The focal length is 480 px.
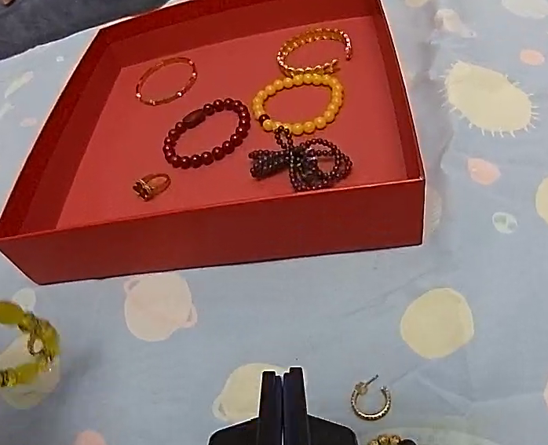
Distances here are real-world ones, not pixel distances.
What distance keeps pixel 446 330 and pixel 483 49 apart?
0.744 ft

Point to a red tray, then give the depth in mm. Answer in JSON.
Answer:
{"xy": [202, 241], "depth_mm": 244}

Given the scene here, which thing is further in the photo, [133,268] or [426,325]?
[133,268]

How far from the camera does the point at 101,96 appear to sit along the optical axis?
15.60 inches

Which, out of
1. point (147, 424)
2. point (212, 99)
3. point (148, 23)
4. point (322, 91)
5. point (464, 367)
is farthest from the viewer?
point (148, 23)

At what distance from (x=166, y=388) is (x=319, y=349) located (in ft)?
0.259

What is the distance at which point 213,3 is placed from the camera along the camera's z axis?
382 mm

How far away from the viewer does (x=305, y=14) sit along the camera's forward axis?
38.6cm

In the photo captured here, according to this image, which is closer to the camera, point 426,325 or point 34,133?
point 426,325

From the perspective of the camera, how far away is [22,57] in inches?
21.78

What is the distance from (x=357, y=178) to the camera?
0.906 ft

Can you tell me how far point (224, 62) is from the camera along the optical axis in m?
0.390

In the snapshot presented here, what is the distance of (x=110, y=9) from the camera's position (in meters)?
0.918

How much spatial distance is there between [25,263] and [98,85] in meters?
0.189

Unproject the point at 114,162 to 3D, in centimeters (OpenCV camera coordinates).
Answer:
(-11.8, -4.5, 34.6)

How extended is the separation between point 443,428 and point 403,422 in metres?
0.018

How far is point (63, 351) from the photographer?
0.839ft

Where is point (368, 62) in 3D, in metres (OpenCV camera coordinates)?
(0.069, -0.119, 0.341)

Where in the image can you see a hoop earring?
(370, 398)
